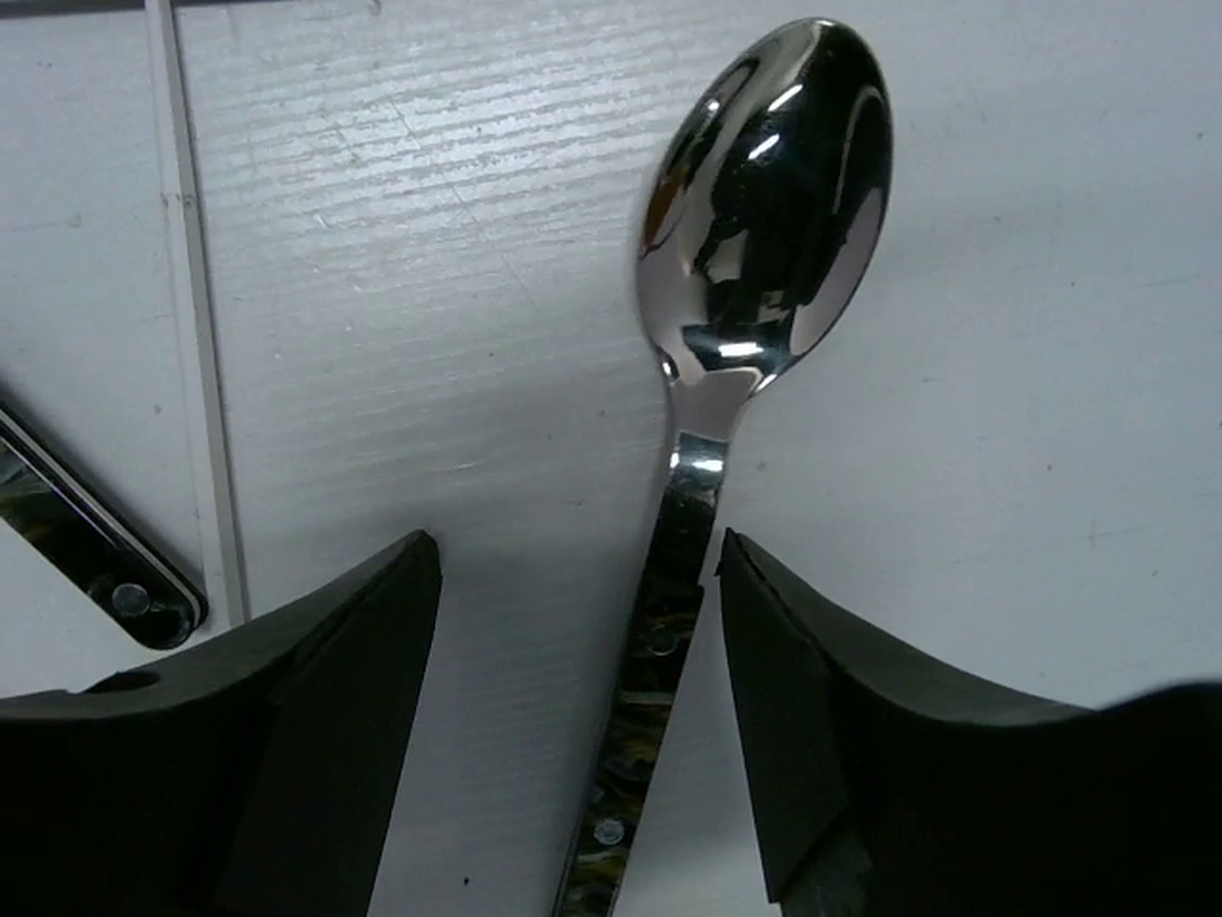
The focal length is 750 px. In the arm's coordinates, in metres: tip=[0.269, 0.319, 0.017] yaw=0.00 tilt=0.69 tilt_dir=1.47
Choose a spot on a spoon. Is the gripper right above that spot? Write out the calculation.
Spoon: pixel (764, 191)
Going straight down, the gripper lands at: (579, 546)
Gap right in the picture ≈ 0.030 m
Gap up in the picture ≈ 0.067 m
Picture right, in the arm's axes = (cos(yaw), sin(yaw)) = (cos(0.00), sin(0.00)) = (1.000, 0.000)
Picture up, in the arm's axes = (-sin(yaw), cos(yaw)) = (0.000, 1.000)
Move = gap right × picture right + gap up × picture up = 0.030 × (1.000, 0.000) + 0.067 × (0.000, 1.000) = (0.030, 0.067) m
Goal = tip + move = (0.269, 0.319) + (0.030, 0.067) = (0.299, 0.386) m
Length of the move = √(0.030² + 0.067²) = 0.073 m
Lined up (within 0.02 m)? 0.073 ≥ 0.02, so no
